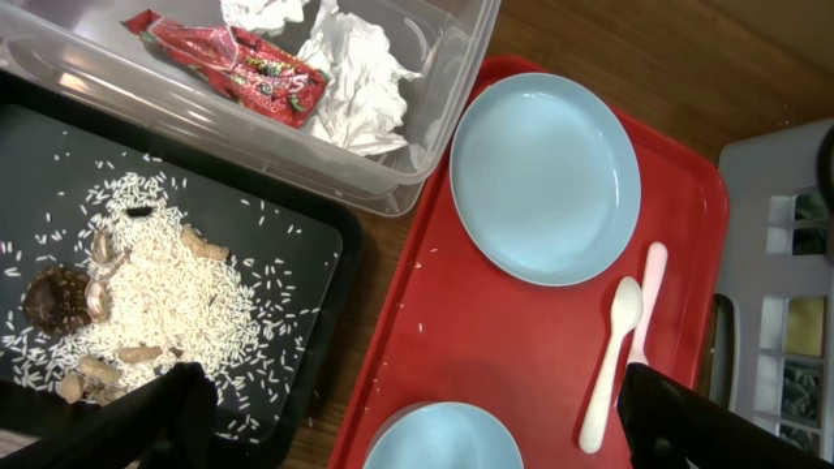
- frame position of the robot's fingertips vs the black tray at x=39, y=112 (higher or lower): Lower.
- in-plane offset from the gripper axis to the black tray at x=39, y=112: Left: 9.9 inches, up: 0.9 inches.
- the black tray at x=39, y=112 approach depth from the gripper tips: 8.5 inches.
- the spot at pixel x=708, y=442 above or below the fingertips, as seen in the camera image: Below.
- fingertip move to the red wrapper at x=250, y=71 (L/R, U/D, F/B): Left: 4.7 inches, up: 1.8 inches, forward: 9.9 inches.
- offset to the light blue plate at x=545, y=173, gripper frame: Right: 4.5 inches, down: 1.8 inches, forward: 11.6 inches.
